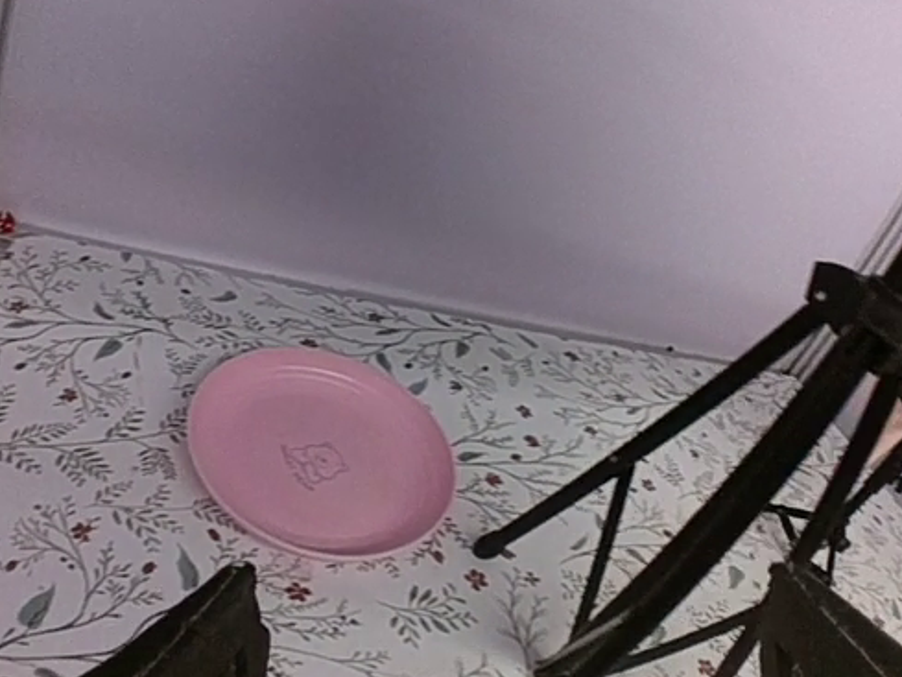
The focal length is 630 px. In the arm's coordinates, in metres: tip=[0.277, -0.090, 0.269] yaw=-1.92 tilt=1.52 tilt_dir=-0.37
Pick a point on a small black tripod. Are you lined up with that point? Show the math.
Small black tripod: at (871, 312)
Where the gripper would land, going straight down: below the image
Offset right in the image ≈ 0.129 m
Offset up in the image ≈ 0.122 m
Image right, in the arm's axes = (cos(yaw), sin(yaw)) = (cos(-1.92), sin(-1.92)) = (-0.342, -0.940)
Image up, in the arm's axes = (-sin(yaw), cos(yaw)) = (0.940, -0.342)
Move = offset right * image right + offset up * image up = 0.129 * (-0.342, -0.940) + 0.122 * (0.940, -0.342) = (0.071, -0.163) m
New position = tip + move = (0.277, -0.090) + (0.071, -0.163) = (0.348, -0.253) m
Length of the move = sqrt(0.071^2 + (-0.163)^2) = 0.178 m
Lined up (within 0.02 m)? 0.178 >= 0.02, so no
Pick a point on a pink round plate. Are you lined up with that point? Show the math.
Pink round plate: at (314, 447)
Where the gripper would land, going straight down: below the image
Offset right in the image ≈ -0.037 m
Offset up in the image ≈ 0.273 m
Image right, in the arm's axes = (cos(yaw), sin(yaw)) = (cos(-1.92), sin(-1.92)) = (-0.342, -0.940)
Image up, in the arm's axes = (-sin(yaw), cos(yaw)) = (0.940, -0.342)
Move = offset right * image right + offset up * image up = -0.037 * (-0.342, -0.940) + 0.273 * (0.940, -0.342) = (0.269, -0.059) m
New position = tip + move = (0.277, -0.090) + (0.269, -0.059) = (0.546, -0.149) m
Length of the move = sqrt(0.269^2 + (-0.059)^2) = 0.275 m
Lined up (within 0.02 m)? 0.275 >= 0.02, so no
